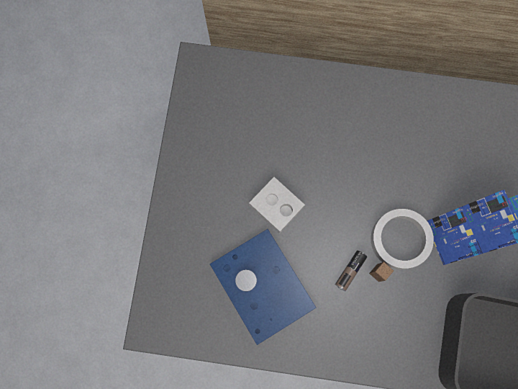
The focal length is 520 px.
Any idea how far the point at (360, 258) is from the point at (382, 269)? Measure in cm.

4.8 centimeters

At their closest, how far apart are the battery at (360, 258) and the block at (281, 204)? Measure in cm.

11.6 centimeters

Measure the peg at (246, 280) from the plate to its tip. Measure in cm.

1.8 centimeters

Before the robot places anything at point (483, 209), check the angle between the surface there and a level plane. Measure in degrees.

61 deg

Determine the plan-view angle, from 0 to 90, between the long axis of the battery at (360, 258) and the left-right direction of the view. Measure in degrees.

56 deg

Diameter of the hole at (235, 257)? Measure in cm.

0.9 centimeters

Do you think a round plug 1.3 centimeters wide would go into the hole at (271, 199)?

Yes

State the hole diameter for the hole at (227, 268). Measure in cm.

1.2 centimeters

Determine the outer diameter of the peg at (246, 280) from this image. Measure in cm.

3.5 centimeters

